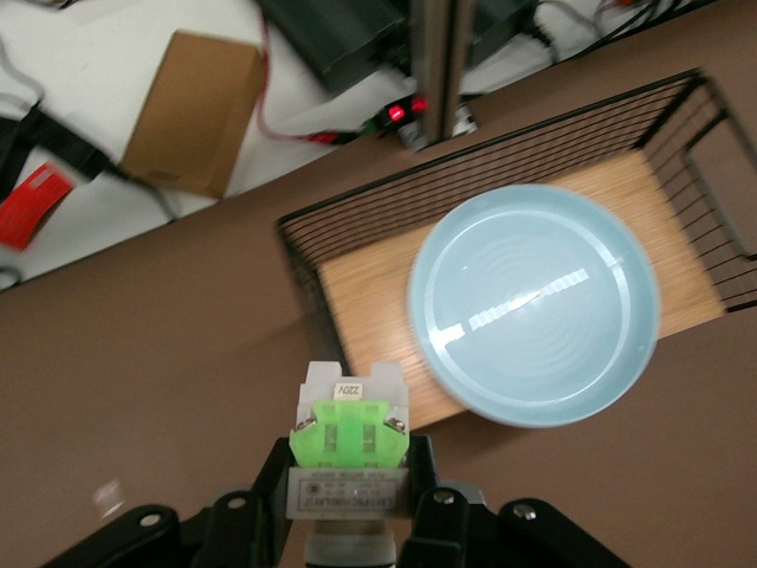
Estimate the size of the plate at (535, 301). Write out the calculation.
Physical span ≈ 18.3 cm
Edges: (480, 196), (589, 415)
Span in the image = sqrt((589 - 480)^2 + (415 - 196)^2) = 245 px
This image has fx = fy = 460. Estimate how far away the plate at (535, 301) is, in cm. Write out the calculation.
Distance = focal length * physical span / span in the image = 460 * 18.3 / 245 = 34.4 cm
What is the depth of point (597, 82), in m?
0.575
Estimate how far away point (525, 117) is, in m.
0.572
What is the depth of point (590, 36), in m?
0.590
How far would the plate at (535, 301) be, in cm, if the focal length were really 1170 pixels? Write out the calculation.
Distance = focal length * physical span / span in the image = 1170 * 18.3 / 245 = 87.4 cm
